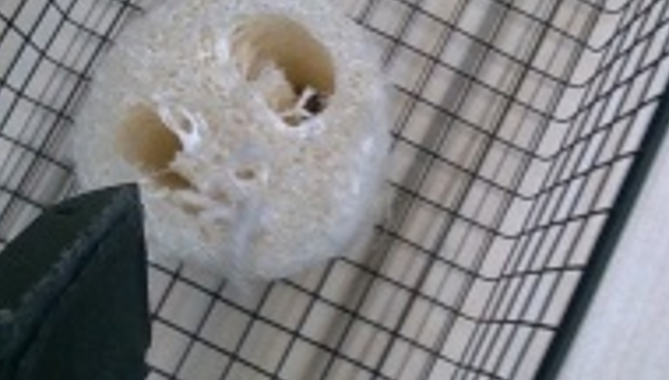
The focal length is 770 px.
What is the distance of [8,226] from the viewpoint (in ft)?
0.72

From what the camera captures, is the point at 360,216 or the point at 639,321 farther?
the point at 639,321

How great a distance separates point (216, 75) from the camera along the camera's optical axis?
148mm

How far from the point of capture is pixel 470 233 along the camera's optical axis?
0.739ft

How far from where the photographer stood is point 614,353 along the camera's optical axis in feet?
0.73

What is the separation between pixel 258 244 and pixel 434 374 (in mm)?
104

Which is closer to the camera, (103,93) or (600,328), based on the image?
(103,93)

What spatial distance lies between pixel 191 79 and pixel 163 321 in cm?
9.3

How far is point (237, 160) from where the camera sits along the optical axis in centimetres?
14.2

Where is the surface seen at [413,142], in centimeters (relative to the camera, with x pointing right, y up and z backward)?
(2.4, 1.4, -22.7)

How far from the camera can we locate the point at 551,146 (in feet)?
0.76

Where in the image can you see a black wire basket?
(593,219)

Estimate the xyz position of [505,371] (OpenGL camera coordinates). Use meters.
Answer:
(0.050, -0.053, -0.221)

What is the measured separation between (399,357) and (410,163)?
0.185 feet

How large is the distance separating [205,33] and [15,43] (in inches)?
4.00

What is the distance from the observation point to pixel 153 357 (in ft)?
0.71

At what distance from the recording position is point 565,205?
0.23 m
